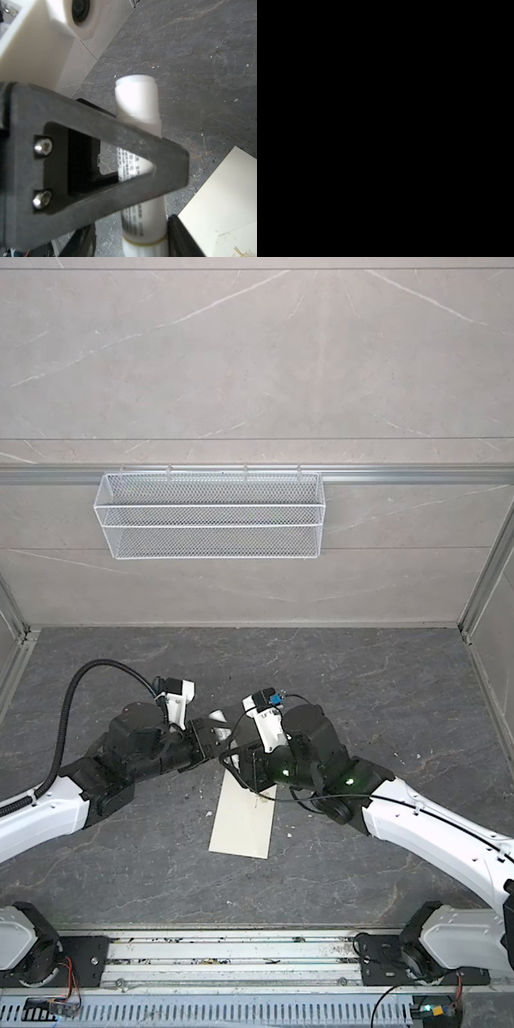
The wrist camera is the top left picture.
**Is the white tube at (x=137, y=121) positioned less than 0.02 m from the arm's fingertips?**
no

